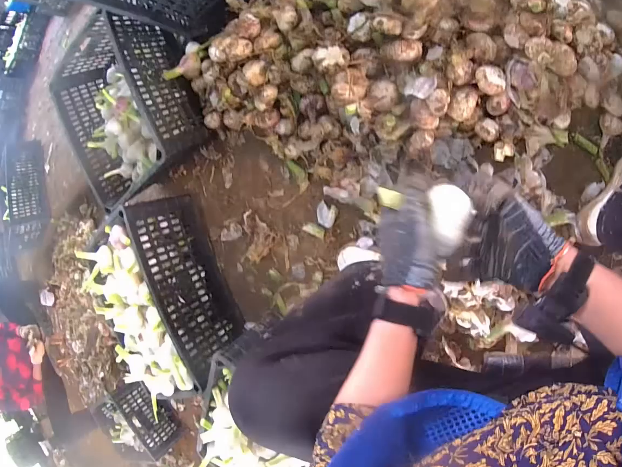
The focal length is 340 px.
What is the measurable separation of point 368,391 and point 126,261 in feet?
2.02

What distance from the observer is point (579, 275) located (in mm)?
227

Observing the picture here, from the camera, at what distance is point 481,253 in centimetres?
34.0

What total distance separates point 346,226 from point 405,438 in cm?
44.6

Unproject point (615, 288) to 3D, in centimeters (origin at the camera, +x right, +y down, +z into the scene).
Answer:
(26.4, 4.3, 20.1)

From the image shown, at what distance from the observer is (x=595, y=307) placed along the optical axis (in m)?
0.21

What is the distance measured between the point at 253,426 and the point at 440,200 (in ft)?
1.07

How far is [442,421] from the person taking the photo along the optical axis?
0.28 metres

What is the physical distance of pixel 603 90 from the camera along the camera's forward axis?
38.3 cm

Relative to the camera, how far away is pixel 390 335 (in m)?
0.30

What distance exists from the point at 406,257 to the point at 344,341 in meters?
0.13

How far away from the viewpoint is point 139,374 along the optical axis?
0.74 meters

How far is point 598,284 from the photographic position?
21.3 centimetres

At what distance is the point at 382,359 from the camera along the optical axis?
29.6 centimetres

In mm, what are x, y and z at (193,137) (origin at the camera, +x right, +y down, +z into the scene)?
(-277, -217, 716)

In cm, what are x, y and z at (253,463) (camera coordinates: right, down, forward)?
(-16.7, 50.2, 62.7)
